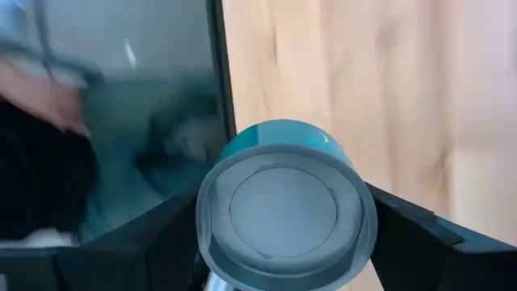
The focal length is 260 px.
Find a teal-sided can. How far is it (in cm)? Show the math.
Location: (286, 214)
Edges: (197, 205), (374, 205)
Size in pixels = 374 − 197 = 177 px
Actual size ≈ 6.0 cm
Distance = focal length × actual size ÷ size in pixels = 260 × 6.0 ÷ 177 = 8.8 cm
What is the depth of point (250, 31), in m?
0.259
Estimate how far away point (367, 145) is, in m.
0.230
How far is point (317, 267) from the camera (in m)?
0.098
